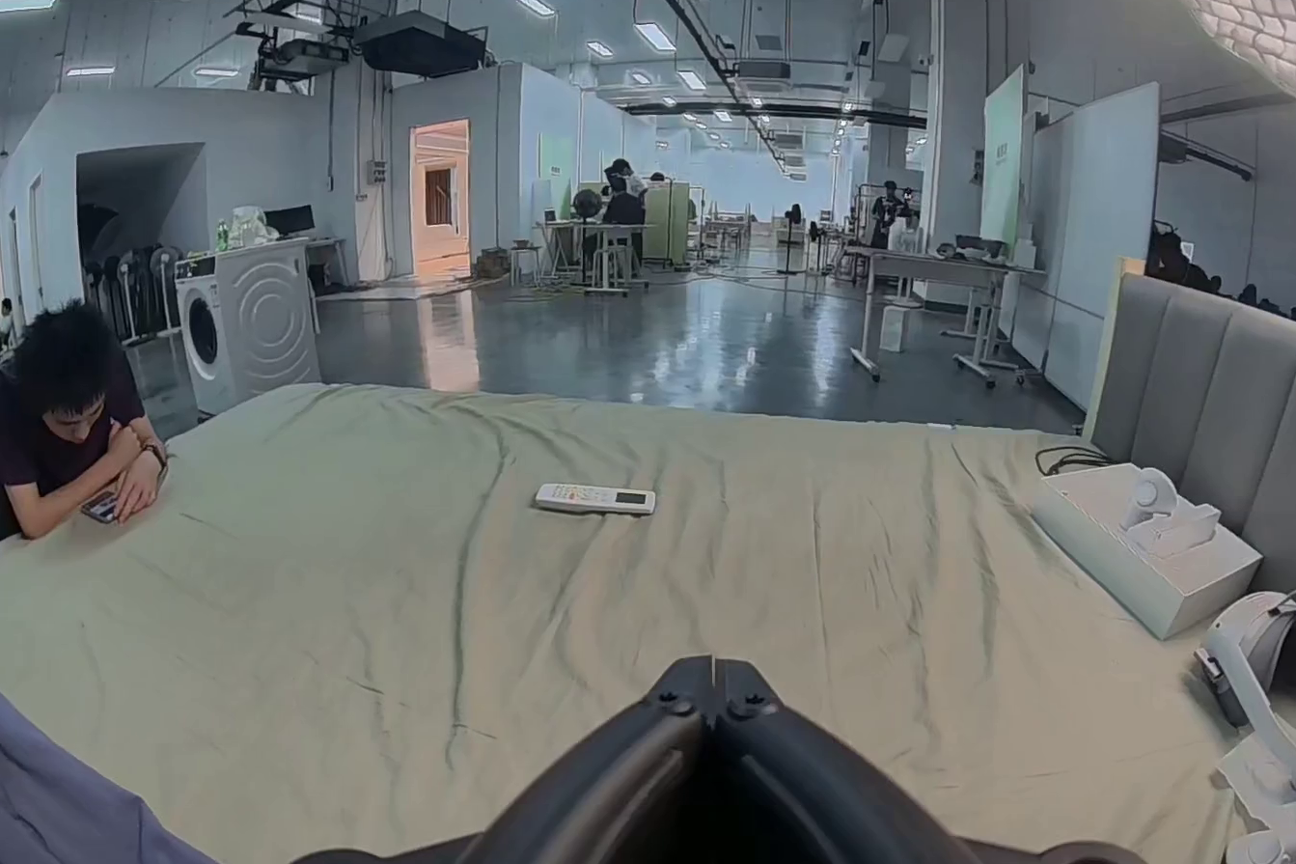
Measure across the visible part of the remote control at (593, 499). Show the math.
True span ≈ 16.0 cm
Opposite edges: (536, 495), (654, 504)
Apparent span = sqrt((654 - 536)^2 + (504 - 495)^2) = 118 px
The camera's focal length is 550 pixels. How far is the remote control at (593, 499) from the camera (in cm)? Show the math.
Distance = focal length * true span / apparent span = 550 * 16.0 / 118 = 74.6 cm
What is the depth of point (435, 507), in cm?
68.1
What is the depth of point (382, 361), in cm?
332.6
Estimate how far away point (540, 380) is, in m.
2.973
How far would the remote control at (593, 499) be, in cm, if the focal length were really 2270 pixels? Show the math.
Distance = focal length * true span / apparent span = 2270 * 16.0 / 118 = 307.8 cm
